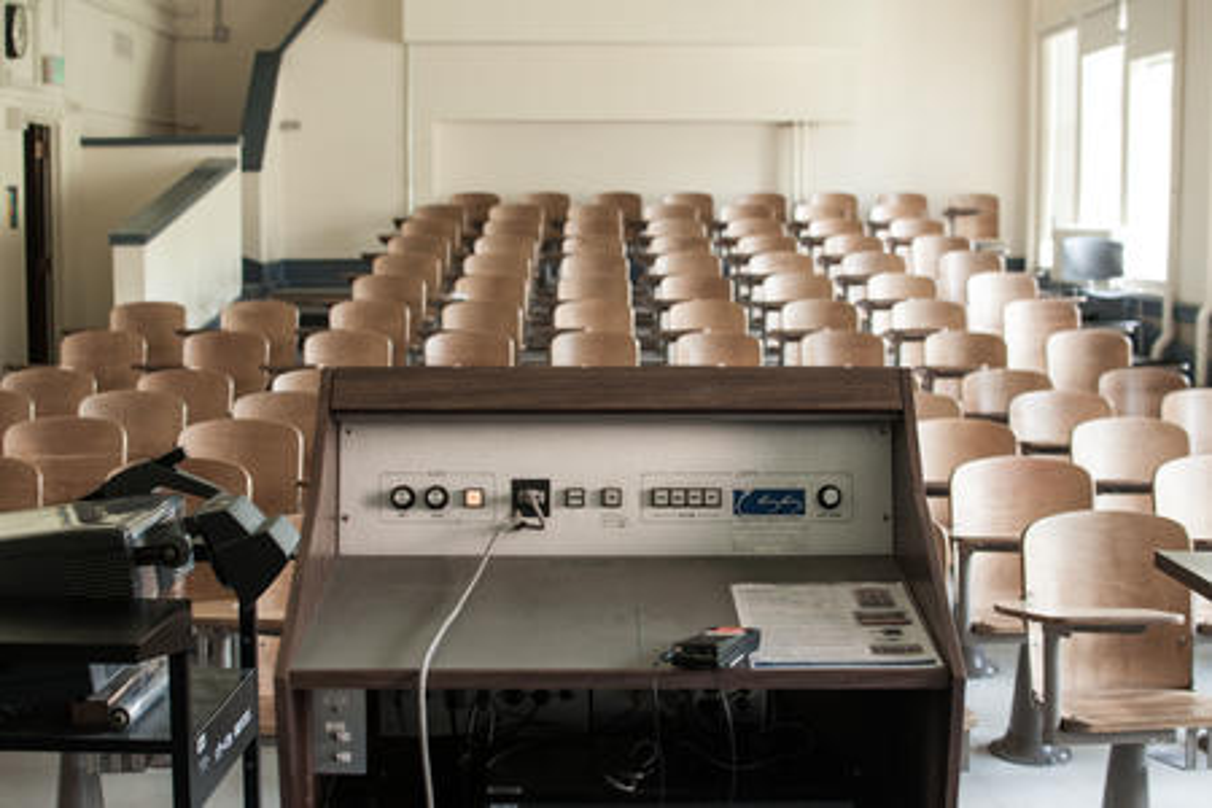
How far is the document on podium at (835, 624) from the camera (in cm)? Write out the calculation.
Opposite edges: (738, 624), (924, 624)
Real size ≈ 24.9 cm
Size in the image = 924 - 738 = 186 px
Focal length ≈ 1530 px
Depth = focal length * real size / size in the image = 1530 * 24.9 / 186 = 204.8 cm
